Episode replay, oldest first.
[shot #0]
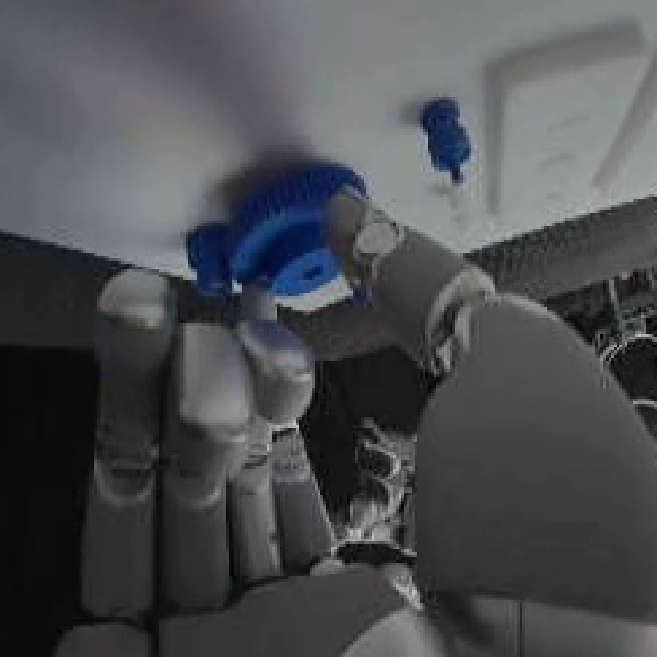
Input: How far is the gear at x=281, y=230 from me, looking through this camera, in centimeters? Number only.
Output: 13.1
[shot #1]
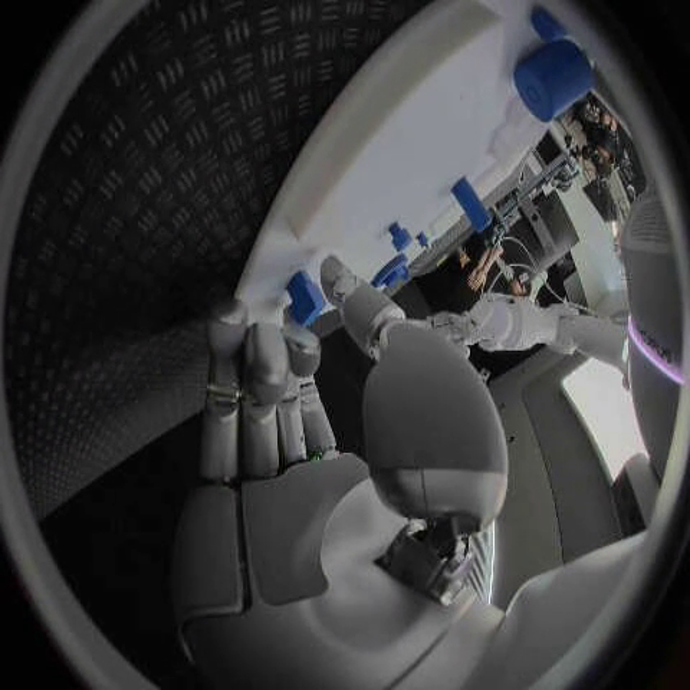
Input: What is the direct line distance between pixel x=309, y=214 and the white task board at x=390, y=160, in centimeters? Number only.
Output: 3.6
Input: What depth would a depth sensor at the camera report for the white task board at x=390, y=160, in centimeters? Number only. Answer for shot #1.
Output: 6.1
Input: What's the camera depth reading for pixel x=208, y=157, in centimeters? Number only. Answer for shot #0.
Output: 11.0
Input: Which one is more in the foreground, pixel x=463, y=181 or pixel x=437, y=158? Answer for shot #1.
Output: pixel x=437, y=158
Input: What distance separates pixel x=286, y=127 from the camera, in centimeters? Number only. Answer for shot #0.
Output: 10.7
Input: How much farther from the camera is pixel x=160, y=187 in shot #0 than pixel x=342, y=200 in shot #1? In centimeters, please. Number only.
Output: 4.9
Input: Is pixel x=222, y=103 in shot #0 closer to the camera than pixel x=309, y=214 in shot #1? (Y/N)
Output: N
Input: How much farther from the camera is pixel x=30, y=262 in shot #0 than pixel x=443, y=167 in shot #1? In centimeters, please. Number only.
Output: 4.6
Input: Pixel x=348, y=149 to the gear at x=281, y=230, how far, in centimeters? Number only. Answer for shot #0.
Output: 3.4
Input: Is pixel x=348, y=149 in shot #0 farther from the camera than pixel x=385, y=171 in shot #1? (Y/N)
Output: Y
